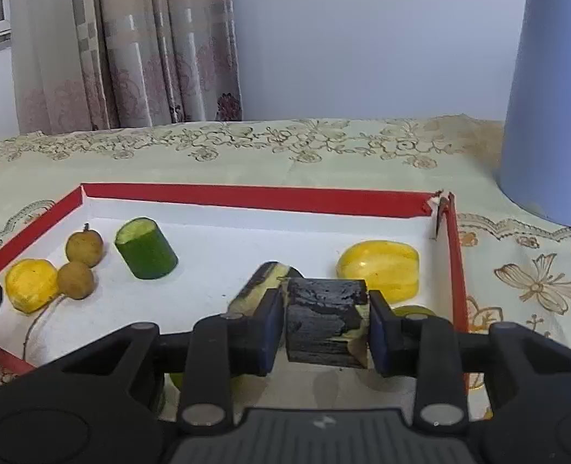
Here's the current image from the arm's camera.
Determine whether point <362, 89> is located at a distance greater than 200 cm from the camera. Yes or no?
no
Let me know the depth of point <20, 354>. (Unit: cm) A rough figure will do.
Its depth is about 22 cm.
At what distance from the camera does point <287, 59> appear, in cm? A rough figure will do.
It's about 115 cm away.
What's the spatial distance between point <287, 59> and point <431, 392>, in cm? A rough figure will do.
Looks like 122 cm.
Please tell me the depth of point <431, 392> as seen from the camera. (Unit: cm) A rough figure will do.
I'd estimate 6 cm.
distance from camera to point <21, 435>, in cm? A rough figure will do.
Depth: 5 cm.
